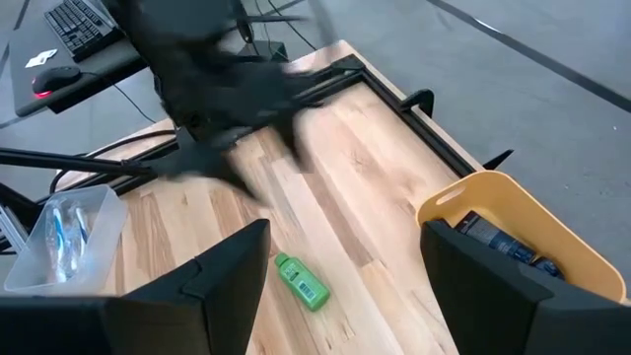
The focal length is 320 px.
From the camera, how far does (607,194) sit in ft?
4.488

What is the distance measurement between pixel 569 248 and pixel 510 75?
6.141 feet

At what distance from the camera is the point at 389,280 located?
0.462 metres

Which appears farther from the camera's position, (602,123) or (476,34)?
(476,34)

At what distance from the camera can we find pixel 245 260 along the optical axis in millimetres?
80

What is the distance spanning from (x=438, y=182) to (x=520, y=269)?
0.497 metres

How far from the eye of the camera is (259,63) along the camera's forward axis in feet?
0.923

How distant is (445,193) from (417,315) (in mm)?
169

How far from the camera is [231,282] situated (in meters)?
0.072

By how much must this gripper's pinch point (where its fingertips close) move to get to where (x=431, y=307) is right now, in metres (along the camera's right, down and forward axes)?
(0.145, 0.155, 0.323)

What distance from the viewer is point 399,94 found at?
66.6 centimetres

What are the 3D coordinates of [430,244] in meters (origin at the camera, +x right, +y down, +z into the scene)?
(0.035, 0.020, 0.099)

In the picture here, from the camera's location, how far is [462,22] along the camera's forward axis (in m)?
2.289

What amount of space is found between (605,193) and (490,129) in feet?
1.831

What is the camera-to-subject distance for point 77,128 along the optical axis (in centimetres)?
223.6

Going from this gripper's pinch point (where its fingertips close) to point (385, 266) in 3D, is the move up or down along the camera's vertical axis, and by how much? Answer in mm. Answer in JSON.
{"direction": "down", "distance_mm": 112}

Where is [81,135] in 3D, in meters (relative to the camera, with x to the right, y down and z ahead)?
(-1.609, -0.297, 2.178)

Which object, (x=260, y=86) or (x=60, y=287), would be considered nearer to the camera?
(x=260, y=86)

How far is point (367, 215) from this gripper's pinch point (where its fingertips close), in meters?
0.431

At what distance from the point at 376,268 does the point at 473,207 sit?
0.177 m

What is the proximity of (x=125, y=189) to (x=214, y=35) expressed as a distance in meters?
0.553

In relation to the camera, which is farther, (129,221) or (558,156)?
(558,156)

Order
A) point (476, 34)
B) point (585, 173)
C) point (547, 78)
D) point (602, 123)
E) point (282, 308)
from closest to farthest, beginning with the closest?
point (282, 308) → point (585, 173) → point (602, 123) → point (547, 78) → point (476, 34)

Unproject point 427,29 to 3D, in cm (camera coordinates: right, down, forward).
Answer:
(80.5, -108.5, 231.1)

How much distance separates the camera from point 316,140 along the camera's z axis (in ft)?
2.139

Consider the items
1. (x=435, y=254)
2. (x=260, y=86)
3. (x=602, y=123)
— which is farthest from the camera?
(x=602, y=123)

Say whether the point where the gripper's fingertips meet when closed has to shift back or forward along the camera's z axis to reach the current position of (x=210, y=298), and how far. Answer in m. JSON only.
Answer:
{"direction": "back", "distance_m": 0.047}
